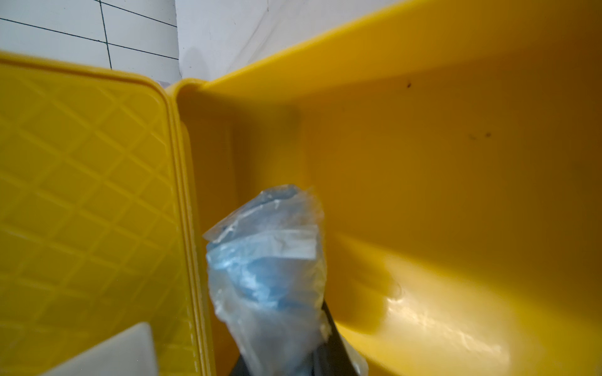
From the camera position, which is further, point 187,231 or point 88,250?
point 187,231

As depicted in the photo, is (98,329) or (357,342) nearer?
(98,329)

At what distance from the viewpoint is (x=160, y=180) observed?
7.8 centimetres

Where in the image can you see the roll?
(270,270)

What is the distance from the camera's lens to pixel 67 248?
0.06 meters

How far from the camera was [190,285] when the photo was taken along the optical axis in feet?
0.30

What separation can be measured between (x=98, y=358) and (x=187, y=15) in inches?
18.52

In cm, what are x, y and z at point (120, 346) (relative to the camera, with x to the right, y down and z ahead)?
(-5.7, 4.8, 6.8)

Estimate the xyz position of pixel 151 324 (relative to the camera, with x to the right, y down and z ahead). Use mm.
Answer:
(-54, 48, 80)

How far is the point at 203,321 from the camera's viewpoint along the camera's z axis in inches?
3.77

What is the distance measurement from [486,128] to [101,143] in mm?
159

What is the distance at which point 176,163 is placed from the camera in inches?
3.18

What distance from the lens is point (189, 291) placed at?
0.297ft

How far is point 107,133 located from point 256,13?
262mm

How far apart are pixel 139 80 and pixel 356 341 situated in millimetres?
230

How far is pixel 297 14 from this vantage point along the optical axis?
214mm

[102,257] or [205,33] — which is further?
[205,33]

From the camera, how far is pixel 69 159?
59 mm
